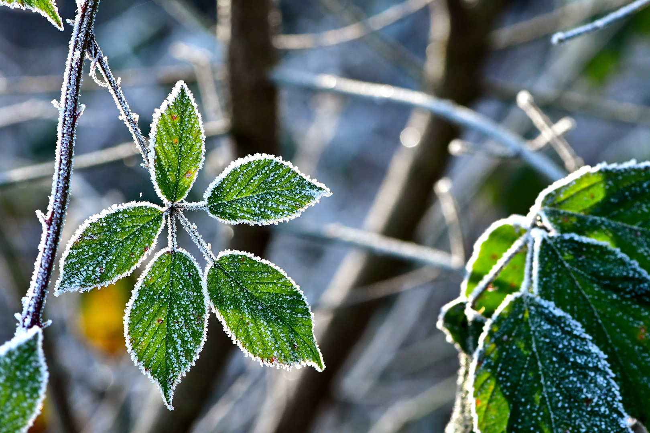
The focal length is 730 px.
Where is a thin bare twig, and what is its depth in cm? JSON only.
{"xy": [431, 106], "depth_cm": 37.6}
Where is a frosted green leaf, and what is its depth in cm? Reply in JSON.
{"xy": [167, 318], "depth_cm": 23.0}
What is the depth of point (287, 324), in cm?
23.5
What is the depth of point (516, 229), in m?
0.284
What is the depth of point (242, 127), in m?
0.448
